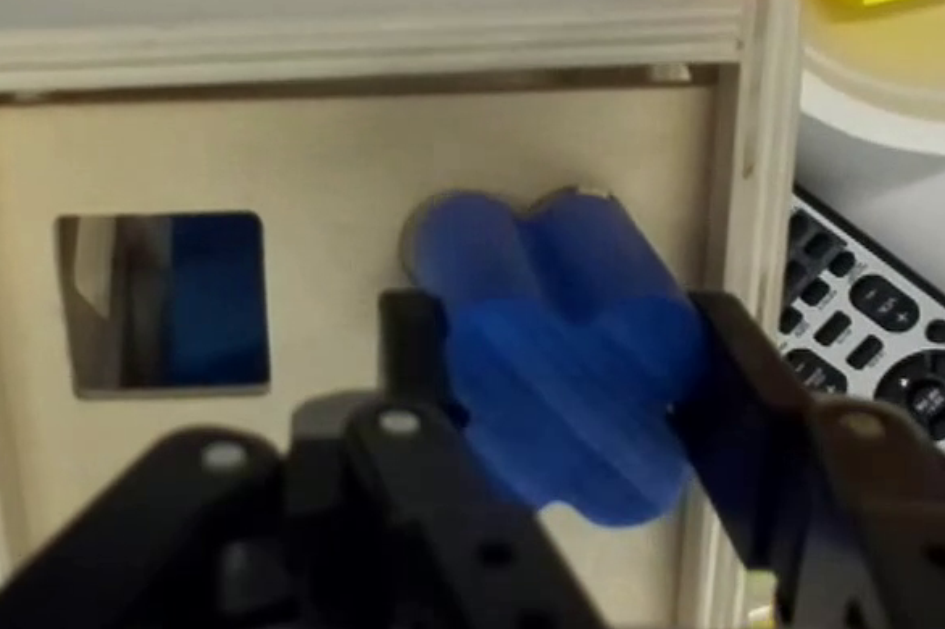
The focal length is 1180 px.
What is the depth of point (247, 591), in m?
0.12
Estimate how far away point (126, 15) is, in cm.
17.9
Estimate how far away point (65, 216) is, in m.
0.20
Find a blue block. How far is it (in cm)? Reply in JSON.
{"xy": [571, 429], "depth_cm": 15.7}
